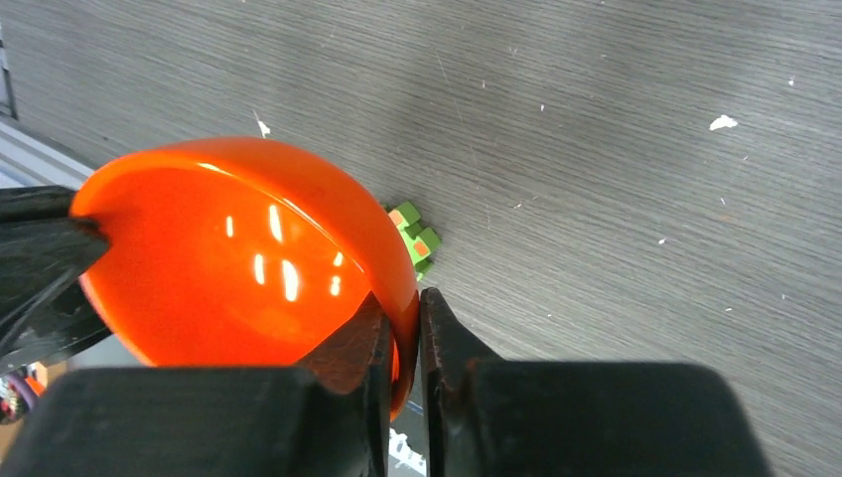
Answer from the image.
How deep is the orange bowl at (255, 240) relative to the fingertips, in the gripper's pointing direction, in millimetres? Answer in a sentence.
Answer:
The orange bowl at (255, 240) lies ahead of the gripper tips, along the gripper axis, by 17 mm.
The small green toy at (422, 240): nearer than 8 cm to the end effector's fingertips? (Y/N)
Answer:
N.
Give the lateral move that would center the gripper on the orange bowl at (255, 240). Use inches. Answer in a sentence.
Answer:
The lateral offset of the orange bowl at (255, 240) from the gripper fingertips is 2.1 in to the left.
